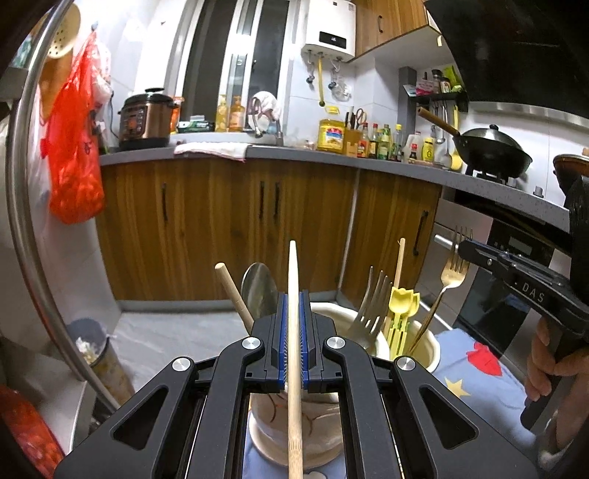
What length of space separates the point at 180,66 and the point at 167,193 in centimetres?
110.3

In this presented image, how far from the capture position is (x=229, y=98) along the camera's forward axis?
4.179 ft

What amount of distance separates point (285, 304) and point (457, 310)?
0.628m

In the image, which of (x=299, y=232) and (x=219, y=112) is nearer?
(x=299, y=232)

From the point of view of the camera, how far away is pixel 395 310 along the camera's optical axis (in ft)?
0.627

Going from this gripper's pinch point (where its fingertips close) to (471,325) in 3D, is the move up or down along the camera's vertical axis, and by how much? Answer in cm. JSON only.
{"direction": "down", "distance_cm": 19.7}

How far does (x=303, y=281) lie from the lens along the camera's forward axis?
1132 millimetres

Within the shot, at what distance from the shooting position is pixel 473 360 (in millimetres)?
254

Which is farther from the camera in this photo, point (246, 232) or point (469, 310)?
point (246, 232)

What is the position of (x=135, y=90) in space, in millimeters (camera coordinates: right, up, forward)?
(-921, 882, 836)

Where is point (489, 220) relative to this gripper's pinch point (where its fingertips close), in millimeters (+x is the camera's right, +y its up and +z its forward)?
(483, 93, 275)

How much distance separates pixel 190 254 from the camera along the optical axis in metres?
0.905

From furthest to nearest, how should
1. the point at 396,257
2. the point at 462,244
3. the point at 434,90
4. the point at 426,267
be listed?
the point at 434,90, the point at 396,257, the point at 426,267, the point at 462,244

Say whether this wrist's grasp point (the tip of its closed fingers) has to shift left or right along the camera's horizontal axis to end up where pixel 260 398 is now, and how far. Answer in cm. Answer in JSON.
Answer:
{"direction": "left", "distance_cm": 2.1}

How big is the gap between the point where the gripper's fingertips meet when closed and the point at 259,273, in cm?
2.7

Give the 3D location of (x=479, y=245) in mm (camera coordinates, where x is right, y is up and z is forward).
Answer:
(167, -2, 155)

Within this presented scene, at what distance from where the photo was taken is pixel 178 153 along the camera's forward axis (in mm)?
711

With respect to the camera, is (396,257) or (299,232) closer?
(396,257)

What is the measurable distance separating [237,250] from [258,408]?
0.878m

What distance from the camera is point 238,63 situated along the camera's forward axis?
1.194 meters

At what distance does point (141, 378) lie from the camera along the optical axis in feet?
2.008

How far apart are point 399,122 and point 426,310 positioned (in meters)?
1.236

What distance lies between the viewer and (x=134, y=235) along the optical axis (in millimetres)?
792

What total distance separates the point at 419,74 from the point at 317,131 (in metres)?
0.851

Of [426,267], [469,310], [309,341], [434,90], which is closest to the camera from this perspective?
[309,341]

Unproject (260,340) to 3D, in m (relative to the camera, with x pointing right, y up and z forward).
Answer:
(-0.013, -0.037, 0.080)

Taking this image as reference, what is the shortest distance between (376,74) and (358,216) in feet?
3.264
